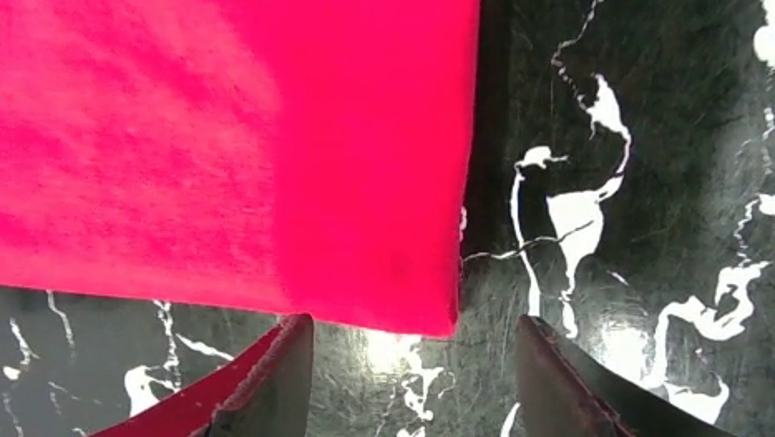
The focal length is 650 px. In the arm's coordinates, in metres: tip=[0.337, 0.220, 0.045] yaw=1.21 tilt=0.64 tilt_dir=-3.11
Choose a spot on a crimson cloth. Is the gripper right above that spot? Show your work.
Crimson cloth: pixel (178, 65)
Going straight down, the gripper lands at: (429, 308)
Offset right in the image ~ -0.068 m
Offset up in the image ~ 0.059 m
Image right, in the arm's axes = (cos(yaw), sin(yaw)) = (cos(1.21), sin(1.21)) = (0.353, 0.936)
Image up, in the arm's axes = (-sin(yaw), cos(yaw)) = (-0.936, 0.353)
Move = offset right * image right + offset up * image up = -0.068 * (0.353, 0.936) + 0.059 * (-0.936, 0.353) = (-0.079, -0.043) m
Target = tip + move = (0.337, 0.220) + (-0.079, -0.043) = (0.258, 0.177) m
Distance to move = sqrt((-0.079)**2 + (-0.043)**2) = 0.090 m
Lined up (within 0.02 m)? 0.090 >= 0.02, so no
